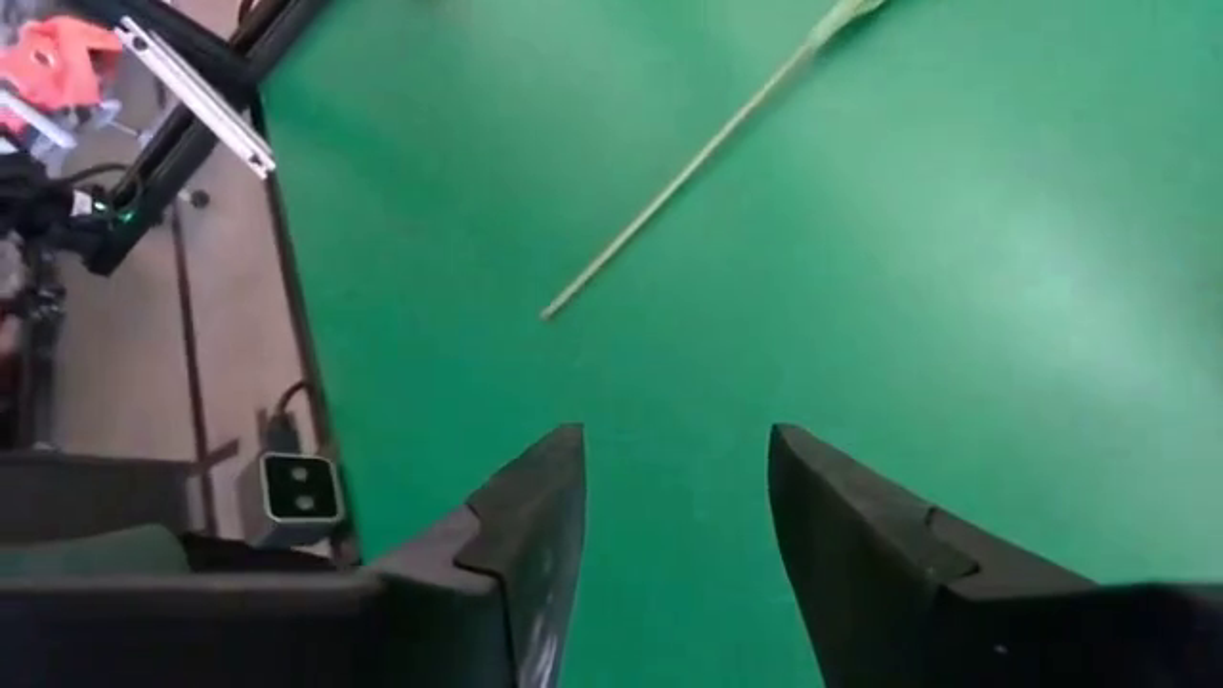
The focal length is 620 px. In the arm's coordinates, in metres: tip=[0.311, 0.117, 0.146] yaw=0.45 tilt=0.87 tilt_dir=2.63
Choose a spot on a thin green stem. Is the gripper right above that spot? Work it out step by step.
Thin green stem: at (690, 163)
Where the gripper would land: (875, 505)
Offset right in the picture ≈ -0.064 m
Offset up in the picture ≈ 0.165 m
Picture right, in the arm's axes = (cos(yaw), sin(yaw)) = (cos(0.45), sin(0.45)) = (0.900, 0.435)
Picture up, in the arm's axes = (-sin(yaw), cos(yaw)) = (-0.435, 0.900)
Move = offset right × picture right + offset up × picture up = -0.064 × (0.900, 0.435) + 0.165 × (-0.435, 0.900) = (-0.129, 0.121) m
Goal = tip + move = (0.311, 0.117) + (-0.129, 0.121) = (0.182, 0.238) m
Distance to move = √((-0.129)² + 0.121²) = 0.177 m
Lined up (within 0.02 m)? 0.177 ≥ 0.02, so no
